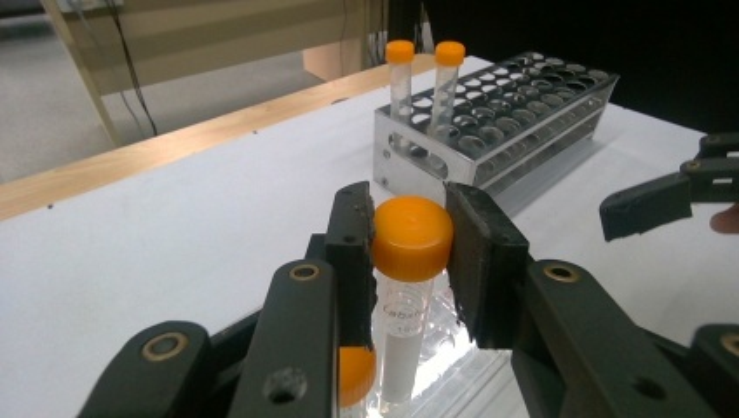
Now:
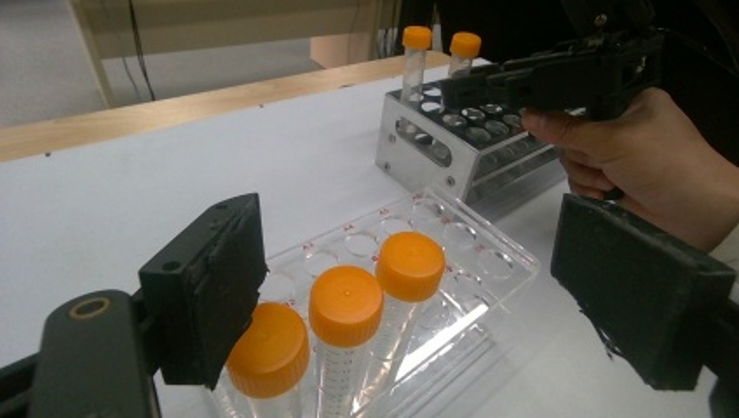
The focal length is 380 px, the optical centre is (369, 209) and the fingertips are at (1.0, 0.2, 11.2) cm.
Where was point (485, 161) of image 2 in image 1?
[482, 169]
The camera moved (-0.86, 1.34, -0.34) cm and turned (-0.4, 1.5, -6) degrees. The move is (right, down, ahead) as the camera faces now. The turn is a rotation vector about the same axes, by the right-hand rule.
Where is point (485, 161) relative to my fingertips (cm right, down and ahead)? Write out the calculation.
Match in image 1: (482, 169)
Lens distortion: small
Corrected for the turn = (482, 169) rotated by (0.4, -1.5, 6) degrees = (475, 178)
Parallax in y = 178 - 161 = 17 px
Pixels from centre = 178 - 209 = -31 px
Depth = (focal length * move down - pixels from centre * move ahead) / parallax = (380 * 1.34 - (-31) * (-0.34)) / 17 = (509.2 - 10.54) / 17 = 498.66 / 17 = 29.3 cm
Right of the camera = (x - centre x) * depth / focal length = (485 - 369) * 29.3 / 380 = 8.9 cm
Down from the camera = (y - centre y) * depth / focal length = (161 - 209) * 29.3 / 380 = -3.7 cm
Offset = (right, down, depth) - fingertips = (8.9, -3.7, 29.3) - (1.0, 0.2, 11.2) = (7.9, -3.9, 18.1) cm
Between the fingers? no
